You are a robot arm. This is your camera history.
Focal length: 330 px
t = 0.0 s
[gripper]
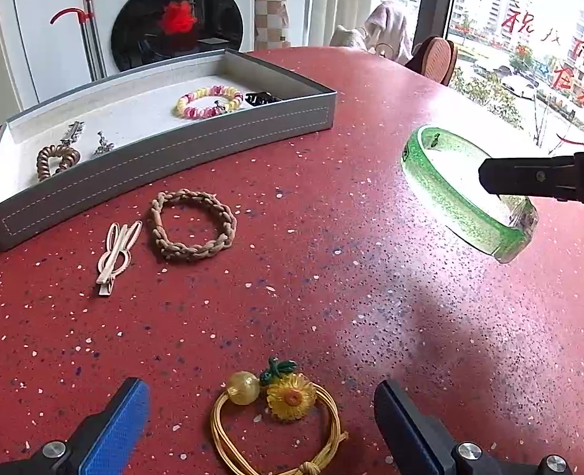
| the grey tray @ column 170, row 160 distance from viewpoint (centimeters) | 21.6 |
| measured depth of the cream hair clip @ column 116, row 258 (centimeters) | 16.2 |
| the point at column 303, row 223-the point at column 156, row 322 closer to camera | point at column 156, row 322 |
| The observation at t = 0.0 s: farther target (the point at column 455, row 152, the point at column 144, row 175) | point at column 144, row 175 |
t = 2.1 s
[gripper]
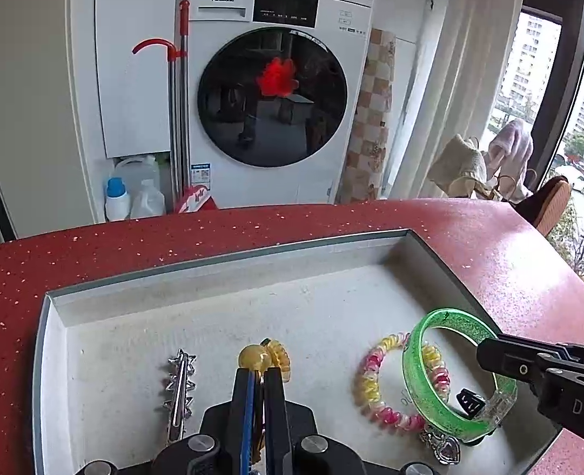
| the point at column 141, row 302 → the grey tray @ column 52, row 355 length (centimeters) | 7.0 |
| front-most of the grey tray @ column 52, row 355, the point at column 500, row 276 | grey tray @ column 52, row 355 |
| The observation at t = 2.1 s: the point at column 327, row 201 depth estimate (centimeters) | 132.7 |
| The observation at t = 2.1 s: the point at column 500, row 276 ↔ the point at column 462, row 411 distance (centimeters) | 19.5 |
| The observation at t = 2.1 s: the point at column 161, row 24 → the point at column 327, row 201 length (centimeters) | 89.0 |
